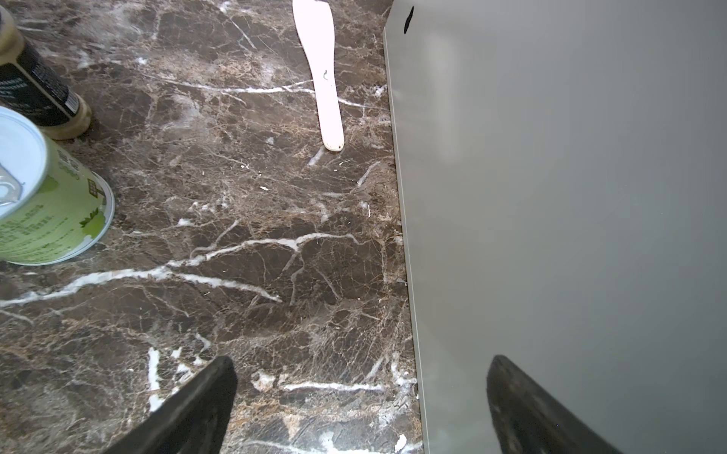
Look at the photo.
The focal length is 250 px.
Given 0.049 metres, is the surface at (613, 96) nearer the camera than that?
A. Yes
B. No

B. No

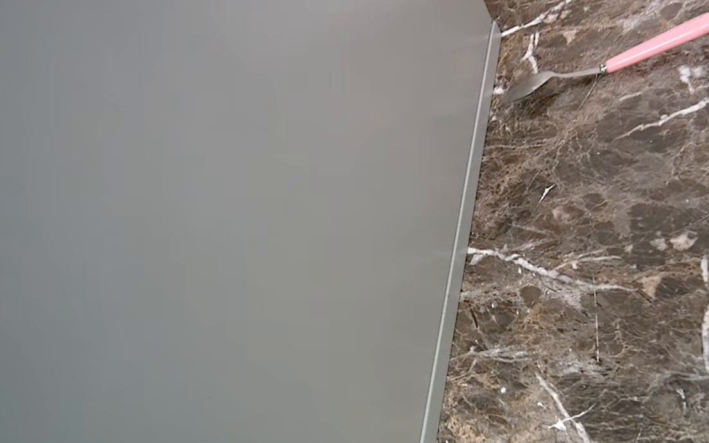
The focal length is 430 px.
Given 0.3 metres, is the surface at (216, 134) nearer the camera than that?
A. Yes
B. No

A. Yes

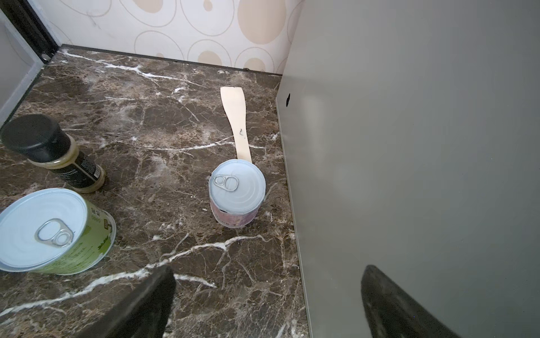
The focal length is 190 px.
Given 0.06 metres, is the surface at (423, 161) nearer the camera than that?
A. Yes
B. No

B. No

